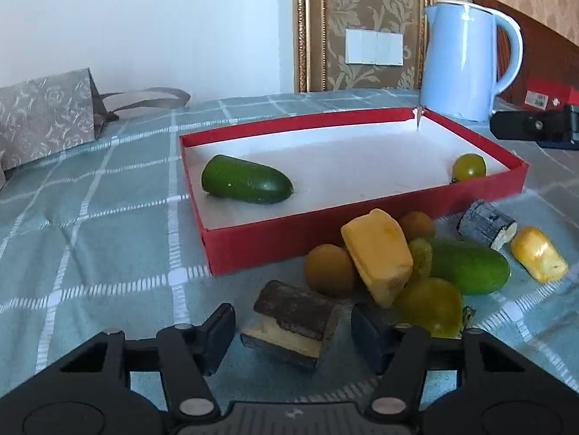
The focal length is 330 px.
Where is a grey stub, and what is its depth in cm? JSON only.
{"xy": [487, 225], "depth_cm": 19.4}
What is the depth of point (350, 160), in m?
0.330
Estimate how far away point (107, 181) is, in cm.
31.3
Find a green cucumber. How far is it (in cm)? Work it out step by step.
Location: (246, 179)
Opposite edges: (202, 171), (292, 193)
Apparent span = sqrt((292 - 202)^2 + (193 - 171)^2) = 93 px
Actual span ≈ 7.5 cm
Distance from the camera = focal length * actual span / apparent span = 330 * 7.5 / 93 = 26.6 cm
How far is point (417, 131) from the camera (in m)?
0.413
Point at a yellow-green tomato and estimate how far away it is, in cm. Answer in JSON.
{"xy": [430, 306], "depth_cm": 14.0}
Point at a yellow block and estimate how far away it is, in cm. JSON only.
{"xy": [378, 253], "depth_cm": 16.2}
